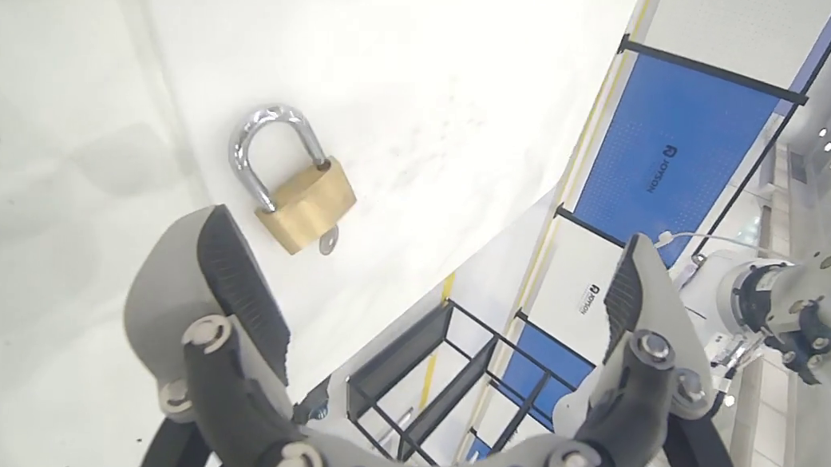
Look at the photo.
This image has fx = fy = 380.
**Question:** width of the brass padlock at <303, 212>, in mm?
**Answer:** 40 millimeters.

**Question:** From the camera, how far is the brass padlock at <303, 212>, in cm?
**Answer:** 18.3 centimeters.

